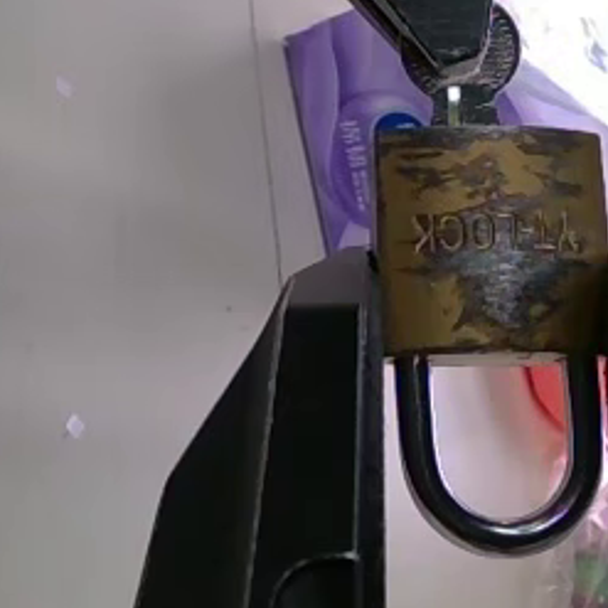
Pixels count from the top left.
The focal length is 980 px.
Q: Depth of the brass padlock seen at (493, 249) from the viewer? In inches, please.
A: 4 in from the camera.
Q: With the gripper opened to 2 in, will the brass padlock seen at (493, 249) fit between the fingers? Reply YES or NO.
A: YES.
